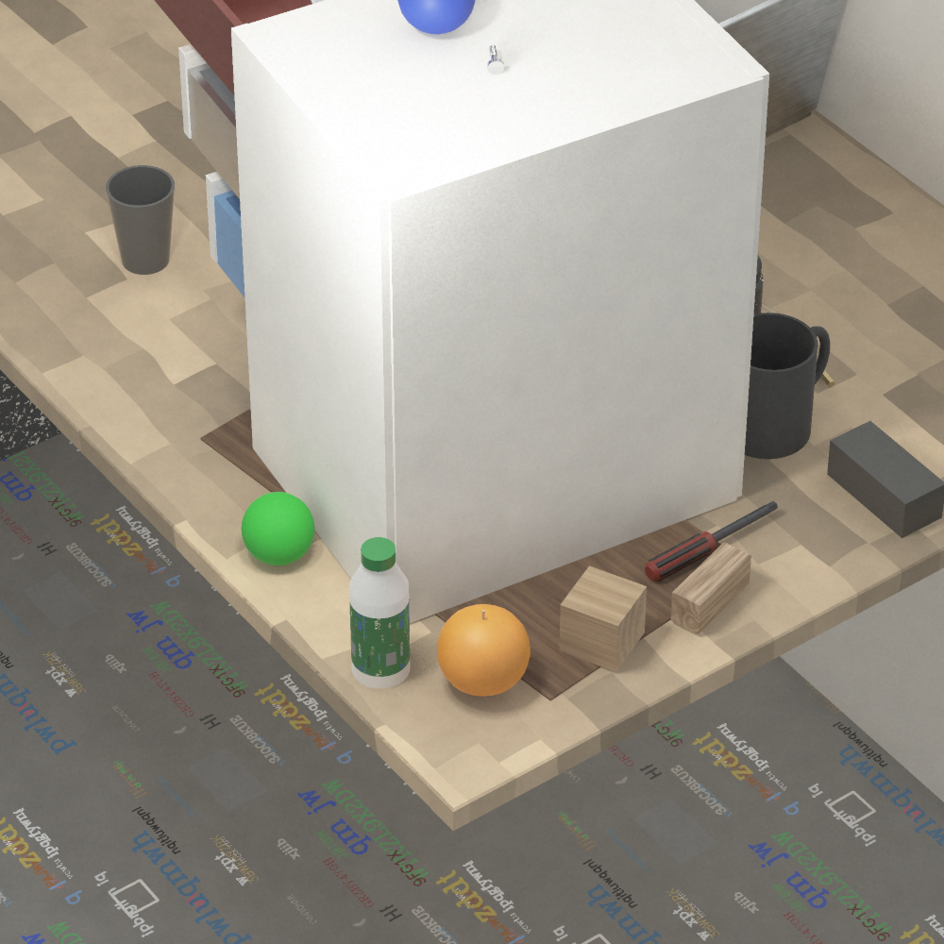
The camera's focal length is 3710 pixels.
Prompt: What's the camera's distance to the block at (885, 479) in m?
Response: 3.41 m

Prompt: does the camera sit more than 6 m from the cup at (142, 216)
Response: nope

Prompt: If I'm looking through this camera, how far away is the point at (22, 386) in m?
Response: 3.60 m

